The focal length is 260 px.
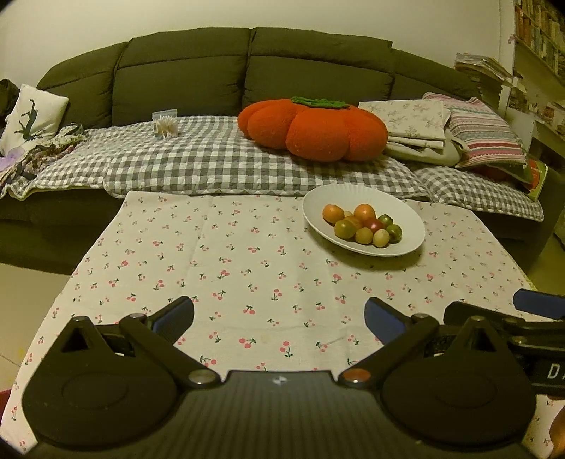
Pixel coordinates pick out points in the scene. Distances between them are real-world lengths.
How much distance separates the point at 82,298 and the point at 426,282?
482 mm

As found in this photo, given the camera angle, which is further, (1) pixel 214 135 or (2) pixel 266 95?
(2) pixel 266 95

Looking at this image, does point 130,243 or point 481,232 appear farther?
point 481,232

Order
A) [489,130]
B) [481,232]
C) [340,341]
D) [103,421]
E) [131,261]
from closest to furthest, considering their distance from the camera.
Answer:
1. [103,421]
2. [340,341]
3. [131,261]
4. [481,232]
5. [489,130]

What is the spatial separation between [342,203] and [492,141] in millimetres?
603

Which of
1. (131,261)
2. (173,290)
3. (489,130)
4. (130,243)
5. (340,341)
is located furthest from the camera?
(489,130)

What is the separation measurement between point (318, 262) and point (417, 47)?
1314mm

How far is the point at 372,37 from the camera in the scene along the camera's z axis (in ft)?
3.019

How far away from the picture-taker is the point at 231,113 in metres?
0.920

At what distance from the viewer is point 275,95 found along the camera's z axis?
890 millimetres

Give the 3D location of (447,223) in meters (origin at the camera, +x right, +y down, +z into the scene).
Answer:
(0.360, -0.029, 0.479)

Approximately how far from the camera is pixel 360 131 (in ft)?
1.636

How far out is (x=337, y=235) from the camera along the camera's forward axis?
1.251 feet

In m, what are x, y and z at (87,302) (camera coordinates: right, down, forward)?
(-0.249, 0.085, 0.268)

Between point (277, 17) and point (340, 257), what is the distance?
113.6 centimetres

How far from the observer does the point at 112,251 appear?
34.9 cm

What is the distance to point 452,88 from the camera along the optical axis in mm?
862

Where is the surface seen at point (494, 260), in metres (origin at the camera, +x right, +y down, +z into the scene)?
(0.416, 0.044, 0.381)

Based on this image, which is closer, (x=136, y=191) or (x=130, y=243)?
(x=130, y=243)

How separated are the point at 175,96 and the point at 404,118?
2.706 feet

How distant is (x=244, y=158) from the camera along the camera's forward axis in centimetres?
51.9

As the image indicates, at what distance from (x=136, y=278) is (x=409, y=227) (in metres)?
0.429

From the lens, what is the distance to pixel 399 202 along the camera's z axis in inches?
17.97
